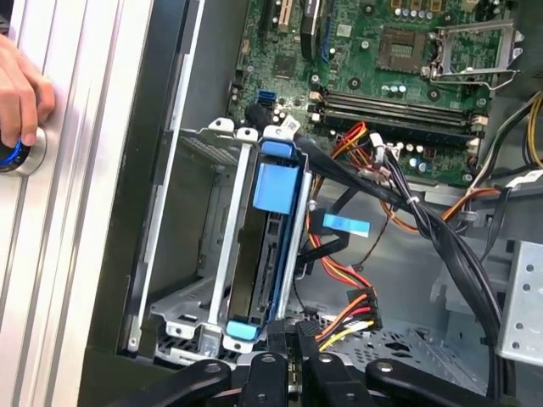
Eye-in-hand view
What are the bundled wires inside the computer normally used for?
They carry power and signals between the computer's parts.
the depth at the point at pixel (198, 213) in inches? Digits only.
12.8
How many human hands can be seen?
Just one.
The spot at pixel (540, 236) vs the blue tag at pixel (347, 223), which is nearer the lens?
blue tag at pixel (347, 223)
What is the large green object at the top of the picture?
It is a computer motherboard.
How much distance separates the camera from the spot at pixel (512, 379) in inches? Digits only.
7.0
The spot at pixel (297, 183) or the spot at pixel (308, 383), which one's closer?
spot at pixel (308, 383)
